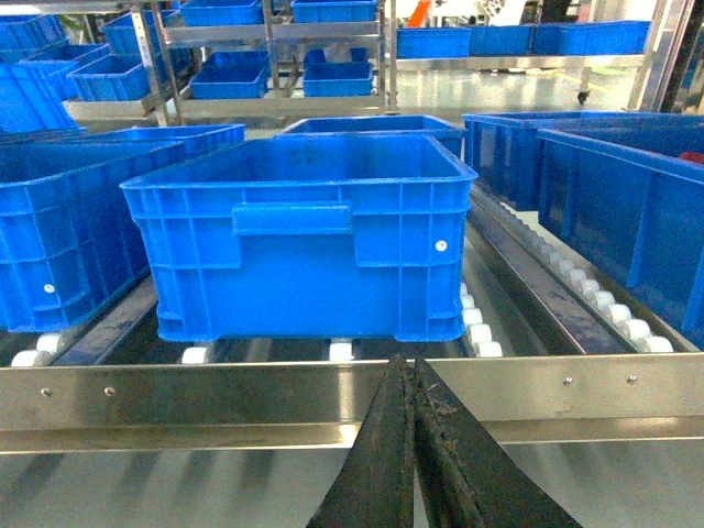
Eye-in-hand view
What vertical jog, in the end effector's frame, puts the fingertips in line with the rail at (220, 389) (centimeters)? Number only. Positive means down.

21.6

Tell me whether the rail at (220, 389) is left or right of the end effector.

left

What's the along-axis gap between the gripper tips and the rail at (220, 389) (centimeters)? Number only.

20.6

